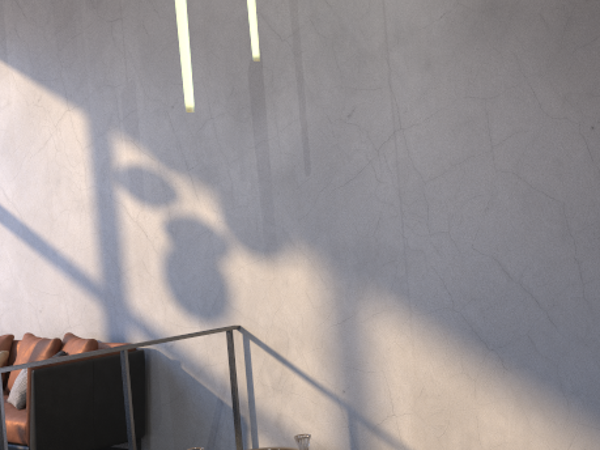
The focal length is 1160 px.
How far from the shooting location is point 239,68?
6.94 m

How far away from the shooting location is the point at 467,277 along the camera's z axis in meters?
5.82

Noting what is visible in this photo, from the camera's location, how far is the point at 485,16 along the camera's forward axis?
5.61 meters

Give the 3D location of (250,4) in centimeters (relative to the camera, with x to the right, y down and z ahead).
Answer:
(-25, -114, 603)

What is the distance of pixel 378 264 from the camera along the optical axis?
20.5 ft

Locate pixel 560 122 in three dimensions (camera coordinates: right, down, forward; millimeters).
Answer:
(1218, -481, 5346)

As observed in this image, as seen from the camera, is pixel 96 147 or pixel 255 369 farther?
pixel 96 147

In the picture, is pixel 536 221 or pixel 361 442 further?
pixel 361 442

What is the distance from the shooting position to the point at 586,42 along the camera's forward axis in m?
5.21

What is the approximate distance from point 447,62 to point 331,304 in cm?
157

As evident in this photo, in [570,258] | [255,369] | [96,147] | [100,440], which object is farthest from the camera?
[96,147]

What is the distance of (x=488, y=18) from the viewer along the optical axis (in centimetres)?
560

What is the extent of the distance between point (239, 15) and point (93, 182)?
1.86m

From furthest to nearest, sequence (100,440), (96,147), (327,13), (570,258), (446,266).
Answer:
(96,147)
(100,440)
(327,13)
(446,266)
(570,258)

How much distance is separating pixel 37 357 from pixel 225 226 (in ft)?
5.85

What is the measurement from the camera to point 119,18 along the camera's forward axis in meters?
7.75

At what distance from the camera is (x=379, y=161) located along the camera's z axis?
244 inches

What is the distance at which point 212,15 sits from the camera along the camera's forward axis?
279 inches

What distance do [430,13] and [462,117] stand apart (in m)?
0.56

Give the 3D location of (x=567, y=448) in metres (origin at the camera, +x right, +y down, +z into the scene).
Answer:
(1.28, 1.06, 5.45)

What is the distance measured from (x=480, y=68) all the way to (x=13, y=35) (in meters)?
4.30

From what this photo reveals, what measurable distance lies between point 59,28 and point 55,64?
0.85 ft

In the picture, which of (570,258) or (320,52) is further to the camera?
(320,52)
